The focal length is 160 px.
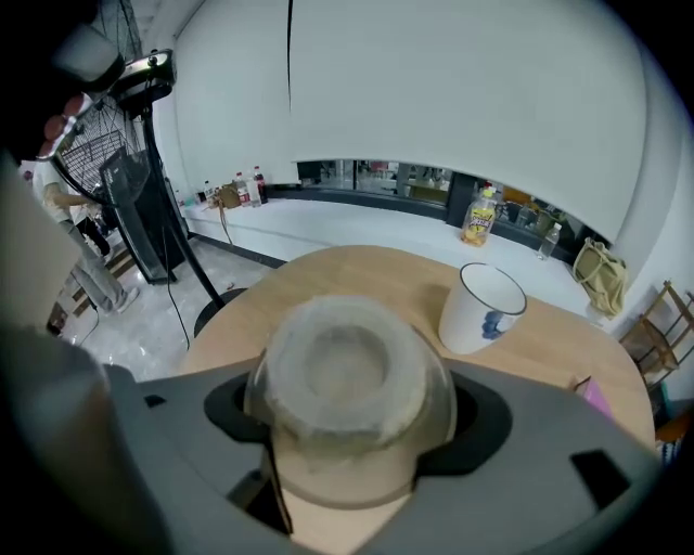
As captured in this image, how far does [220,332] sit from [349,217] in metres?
0.655

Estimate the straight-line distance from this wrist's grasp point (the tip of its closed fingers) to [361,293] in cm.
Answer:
15.6

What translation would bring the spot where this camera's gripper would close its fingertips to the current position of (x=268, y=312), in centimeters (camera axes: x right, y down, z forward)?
(-11.4, 0.2, 11.9)

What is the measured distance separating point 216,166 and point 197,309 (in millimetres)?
1166

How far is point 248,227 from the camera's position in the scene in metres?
0.924

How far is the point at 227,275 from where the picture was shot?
3.430ft

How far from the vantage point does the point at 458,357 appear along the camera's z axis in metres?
0.166

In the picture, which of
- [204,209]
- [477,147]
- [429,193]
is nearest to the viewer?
[477,147]

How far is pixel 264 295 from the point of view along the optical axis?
25.3 centimetres

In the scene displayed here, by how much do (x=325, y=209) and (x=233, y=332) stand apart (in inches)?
29.19

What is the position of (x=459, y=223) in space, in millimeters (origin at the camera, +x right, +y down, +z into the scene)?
(493, -235, 648)

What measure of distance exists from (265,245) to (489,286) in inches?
43.03

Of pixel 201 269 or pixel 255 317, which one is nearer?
pixel 255 317

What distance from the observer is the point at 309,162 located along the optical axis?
81.0 centimetres

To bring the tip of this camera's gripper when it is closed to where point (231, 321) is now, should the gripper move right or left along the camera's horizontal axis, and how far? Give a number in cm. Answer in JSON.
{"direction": "left", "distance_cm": 17.0}

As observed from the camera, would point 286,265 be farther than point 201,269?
No

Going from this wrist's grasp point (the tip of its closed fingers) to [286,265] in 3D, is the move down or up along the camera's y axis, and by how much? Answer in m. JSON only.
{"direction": "up", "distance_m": 0.074}

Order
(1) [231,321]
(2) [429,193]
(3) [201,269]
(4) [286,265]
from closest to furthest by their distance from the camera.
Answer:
(1) [231,321], (4) [286,265], (3) [201,269], (2) [429,193]

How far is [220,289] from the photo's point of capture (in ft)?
3.067

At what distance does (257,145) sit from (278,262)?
765 millimetres

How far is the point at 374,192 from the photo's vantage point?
3.020 ft

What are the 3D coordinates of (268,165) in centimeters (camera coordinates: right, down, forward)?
(-50.2, -67.7, 83.5)

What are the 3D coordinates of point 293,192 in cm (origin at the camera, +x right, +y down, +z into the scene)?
(-37.4, -54.7, 98.1)

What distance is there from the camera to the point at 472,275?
161mm

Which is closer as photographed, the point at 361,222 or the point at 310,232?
the point at 361,222

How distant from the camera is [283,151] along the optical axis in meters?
0.748

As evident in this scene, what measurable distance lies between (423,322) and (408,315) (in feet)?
0.076
